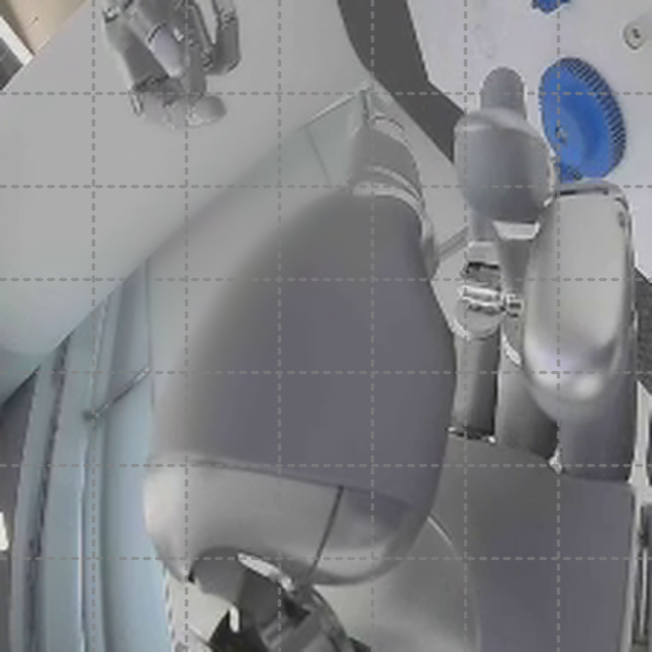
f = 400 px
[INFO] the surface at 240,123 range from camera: 1.6 m
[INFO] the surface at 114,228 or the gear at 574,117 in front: The gear at 574,117
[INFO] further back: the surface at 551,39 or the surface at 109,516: The surface at 109,516
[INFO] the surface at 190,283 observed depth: 1.6 m
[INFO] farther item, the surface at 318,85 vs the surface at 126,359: The surface at 126,359
